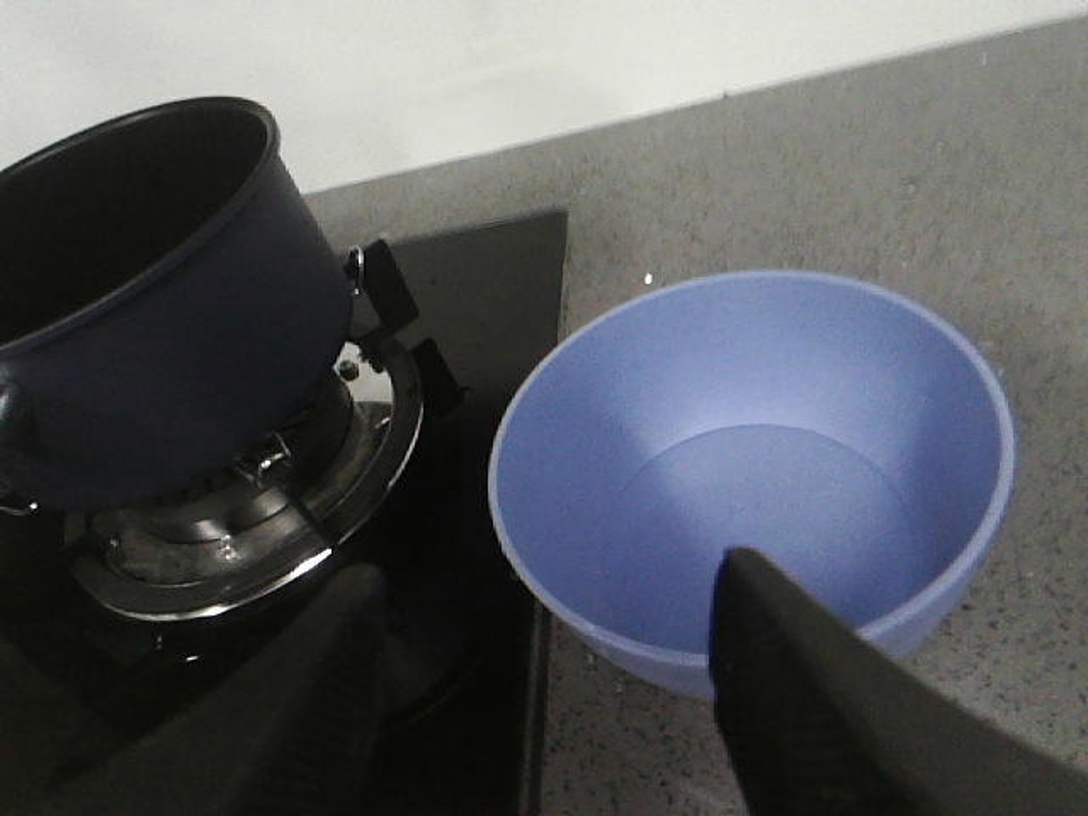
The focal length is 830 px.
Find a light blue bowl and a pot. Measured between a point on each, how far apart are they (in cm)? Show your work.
Light blue bowl: pixel (803, 417), depth ≈ 31.1 cm
Pot: pixel (175, 296), depth ≈ 26.6 cm
Gap in the image plane ≈ 21.7 cm
Depth gap = 31.1 - 26.6 = 4.5 cm
Total distance = √(gap in the image plane² + depth gap²) = √(21.7² + 4.5²) = 22.2 cm
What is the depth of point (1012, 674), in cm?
24.8
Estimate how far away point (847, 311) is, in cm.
28.1
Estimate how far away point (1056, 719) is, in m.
0.24
